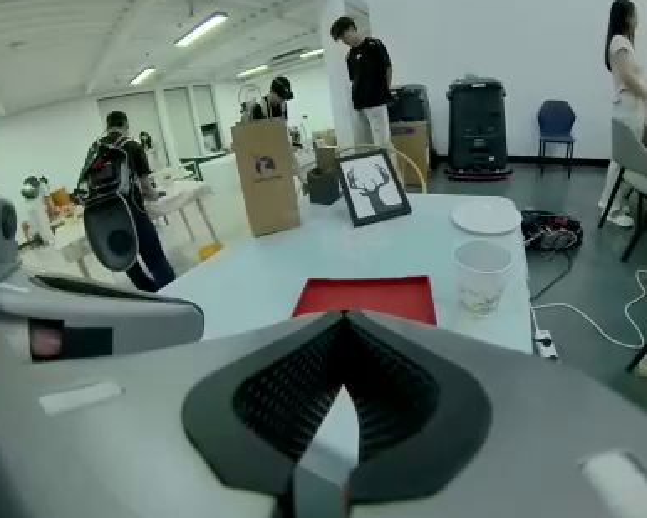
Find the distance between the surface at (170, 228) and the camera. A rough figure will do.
I'd estimate 313 centimeters.

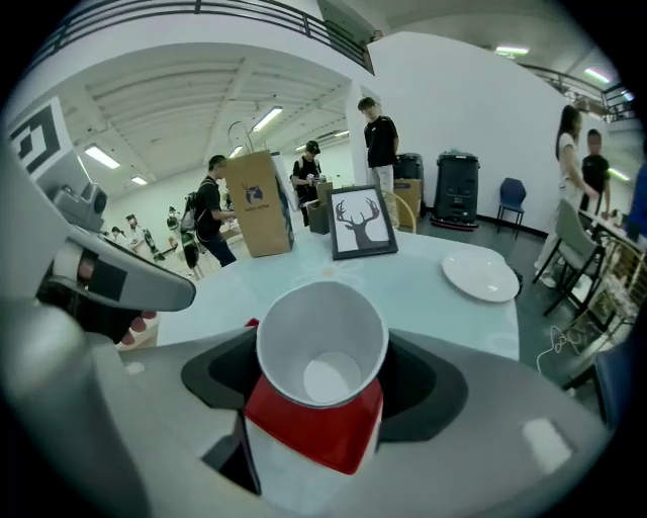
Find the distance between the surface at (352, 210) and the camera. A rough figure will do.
I'd estimate 37 centimeters.

